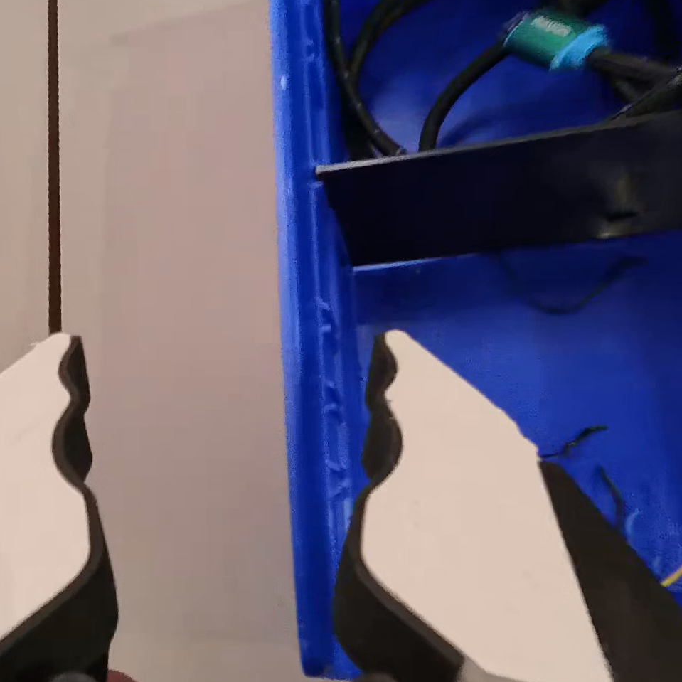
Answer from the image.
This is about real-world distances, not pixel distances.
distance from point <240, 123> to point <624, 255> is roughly 17.8cm
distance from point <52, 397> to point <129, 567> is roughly 16.9cm
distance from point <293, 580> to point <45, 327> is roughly 17.3cm
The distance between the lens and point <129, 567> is 22.9cm.
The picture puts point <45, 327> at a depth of 26.9cm.
